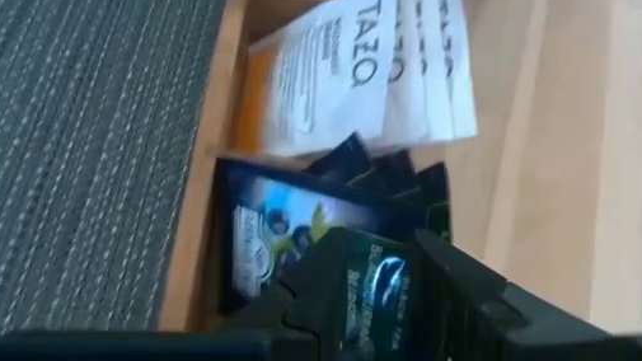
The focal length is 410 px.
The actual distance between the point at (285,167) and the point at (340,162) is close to 0.7 inches.
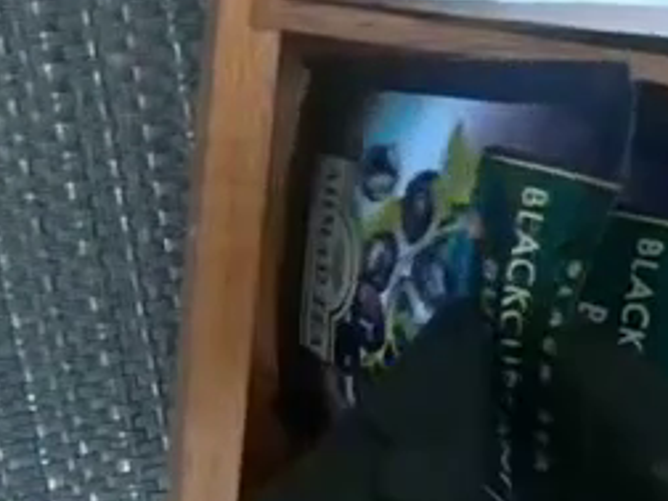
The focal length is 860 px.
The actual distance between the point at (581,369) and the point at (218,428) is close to 3.4 inches.
